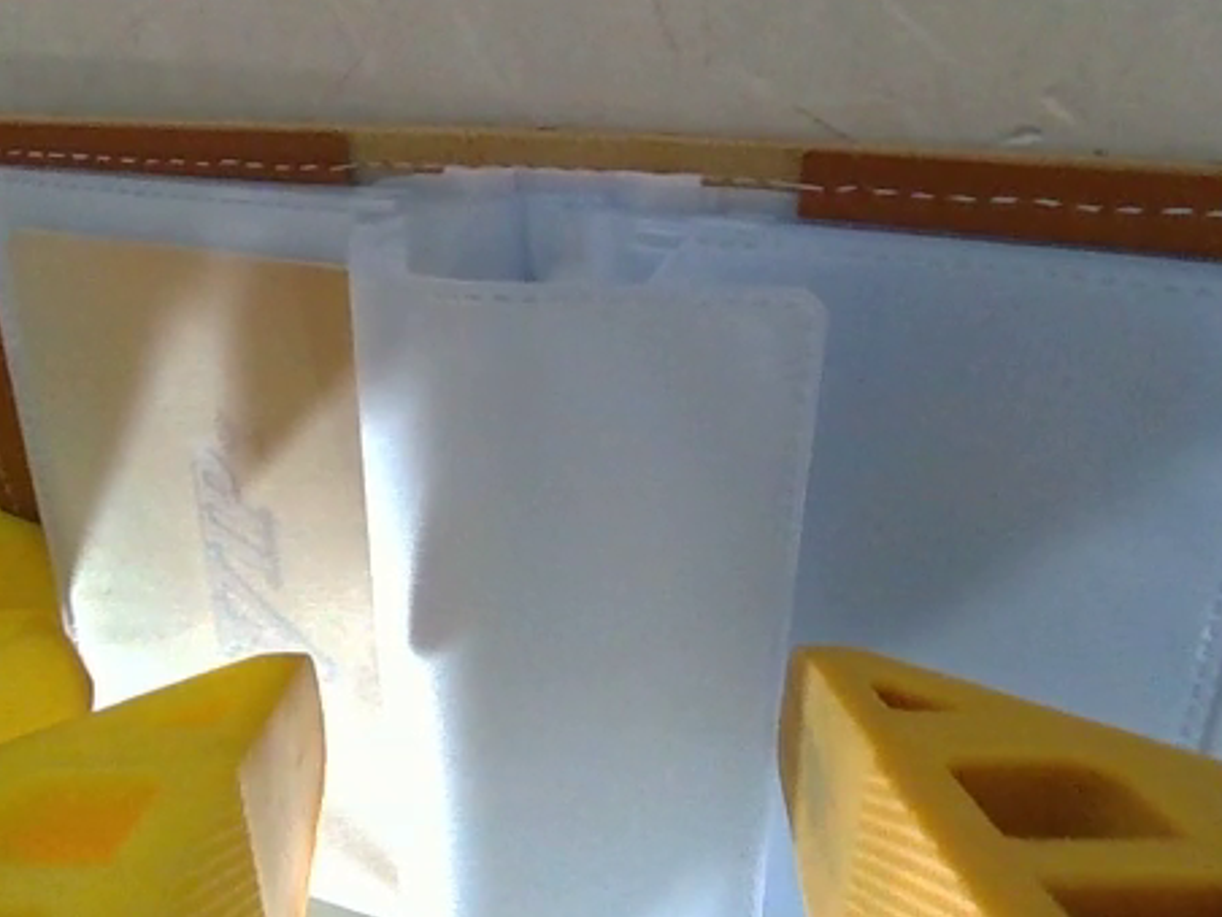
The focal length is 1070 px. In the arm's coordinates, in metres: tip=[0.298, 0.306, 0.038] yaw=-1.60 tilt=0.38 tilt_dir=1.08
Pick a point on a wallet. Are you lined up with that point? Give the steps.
Wallet: pixel (539, 428)
Spot straight below the gripper: (561, 685)
Gap right in the picture ~ -0.002 m
Gap up in the picture ~ 0.026 m
Picture right, in the arm's axes = (cos(yaw), sin(yaw)) = (cos(-1.60), sin(-1.60)) = (-0.029, -1.000)
Picture up, in the arm's axes = (-sin(yaw), cos(yaw)) = (1.000, -0.029)
Move = gap right * picture right + gap up * picture up = -0.002 * (-0.029, -1.000) + 0.026 * (1.000, -0.029) = (0.026, 0.001) m
Goal = tip + move = (0.298, 0.306) + (0.026, 0.001) = (0.324, 0.307) m
Length of the move = sqrt(0.026**2 + 0.001**2) = 0.026 m
Lined up (within 0.02 m)? 0.026 >= 0.02, so no
